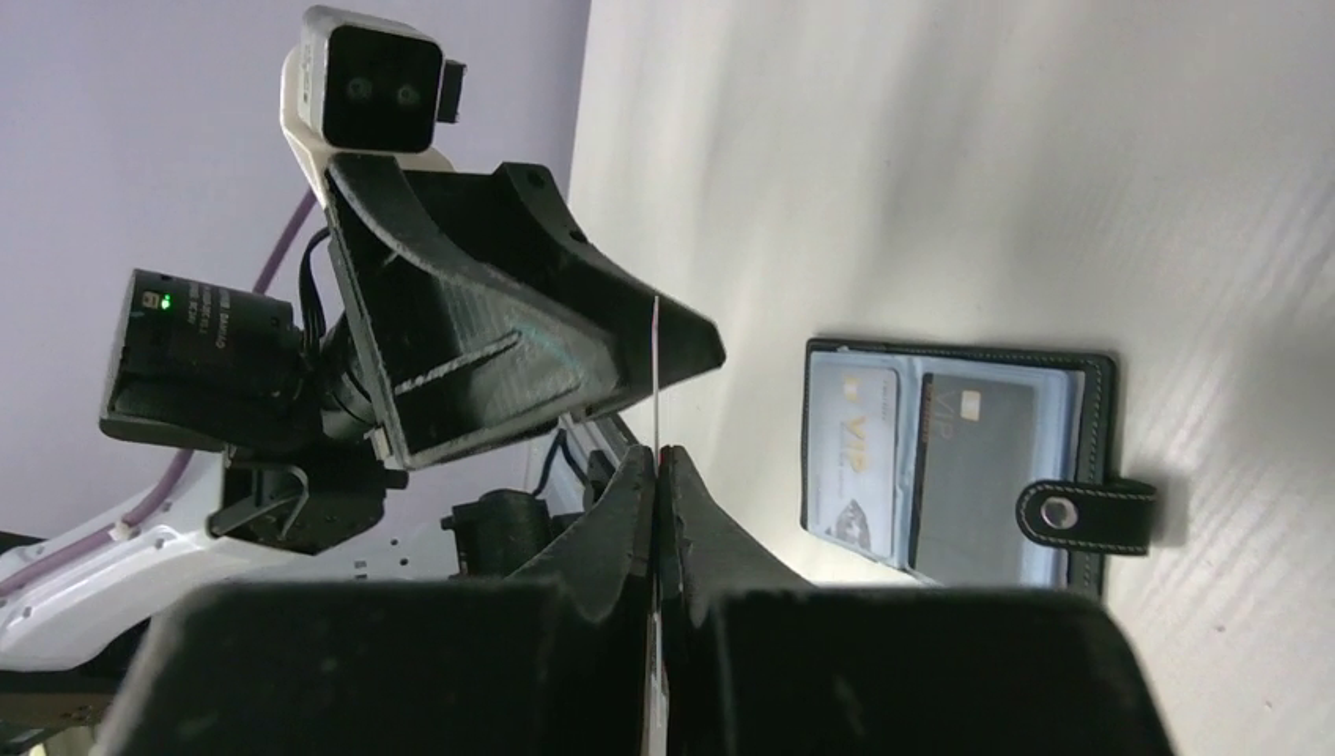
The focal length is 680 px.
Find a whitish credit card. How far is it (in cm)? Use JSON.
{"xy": [850, 392], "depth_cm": 32.3}
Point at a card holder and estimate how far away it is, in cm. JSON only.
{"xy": [1082, 512], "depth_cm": 20.9}
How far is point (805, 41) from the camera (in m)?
0.36
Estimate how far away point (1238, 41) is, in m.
0.19
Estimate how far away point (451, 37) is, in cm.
62.1
